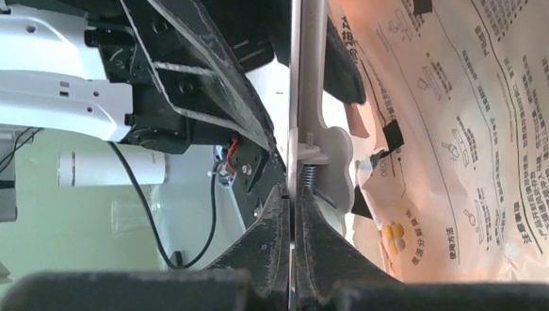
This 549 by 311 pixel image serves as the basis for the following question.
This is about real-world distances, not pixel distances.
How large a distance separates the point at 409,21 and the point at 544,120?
0.130 meters

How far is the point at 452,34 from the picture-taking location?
223mm

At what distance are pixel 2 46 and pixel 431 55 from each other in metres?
0.288

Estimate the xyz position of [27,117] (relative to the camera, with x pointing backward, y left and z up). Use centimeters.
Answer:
(-40.1, 23.6, 3.7)

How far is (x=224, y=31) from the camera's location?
19.8 cm

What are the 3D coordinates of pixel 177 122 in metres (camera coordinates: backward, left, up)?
(-0.474, 0.111, 0.038)

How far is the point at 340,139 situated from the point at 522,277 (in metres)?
0.105

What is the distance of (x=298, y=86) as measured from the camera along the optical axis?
0.141 m

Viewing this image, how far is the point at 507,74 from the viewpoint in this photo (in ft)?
0.609

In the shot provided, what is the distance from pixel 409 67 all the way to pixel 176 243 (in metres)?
0.672

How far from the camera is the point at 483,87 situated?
205 millimetres

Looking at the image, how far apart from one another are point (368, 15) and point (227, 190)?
1.138 ft

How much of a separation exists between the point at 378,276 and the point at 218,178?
0.536 m

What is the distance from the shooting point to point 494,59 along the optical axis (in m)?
0.192

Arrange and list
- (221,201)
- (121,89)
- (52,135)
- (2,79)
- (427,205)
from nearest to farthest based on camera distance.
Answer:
(427,205), (2,79), (121,89), (221,201), (52,135)

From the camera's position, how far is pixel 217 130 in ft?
1.705

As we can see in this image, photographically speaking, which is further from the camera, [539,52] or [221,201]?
[221,201]

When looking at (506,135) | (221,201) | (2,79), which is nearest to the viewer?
(506,135)

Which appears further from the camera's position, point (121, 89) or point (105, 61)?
point (121, 89)

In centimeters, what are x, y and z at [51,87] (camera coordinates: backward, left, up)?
(-40.4, 21.6, 6.7)

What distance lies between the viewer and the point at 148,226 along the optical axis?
981 mm

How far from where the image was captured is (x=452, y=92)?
0.234 meters
